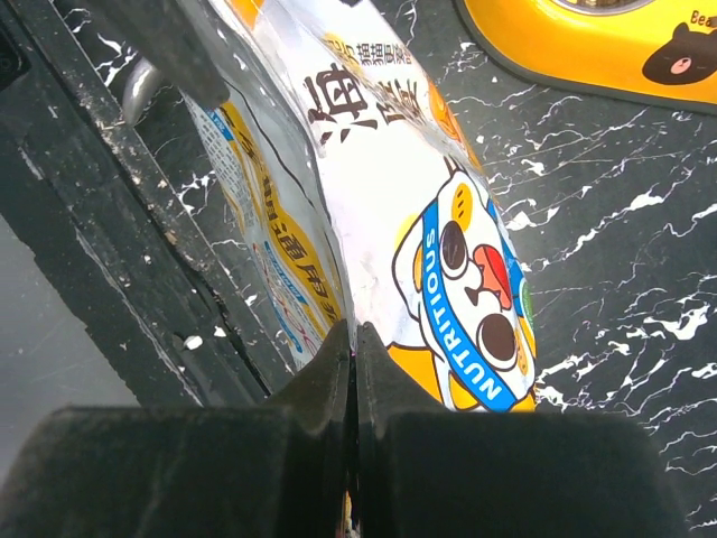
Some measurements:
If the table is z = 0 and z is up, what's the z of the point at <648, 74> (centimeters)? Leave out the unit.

2.3

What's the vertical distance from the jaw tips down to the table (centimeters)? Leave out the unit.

25.5

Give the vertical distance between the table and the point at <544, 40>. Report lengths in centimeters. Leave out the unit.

3.1

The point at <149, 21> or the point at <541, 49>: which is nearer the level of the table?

point at <541, 49>

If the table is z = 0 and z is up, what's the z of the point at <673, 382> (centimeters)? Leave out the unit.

0.0

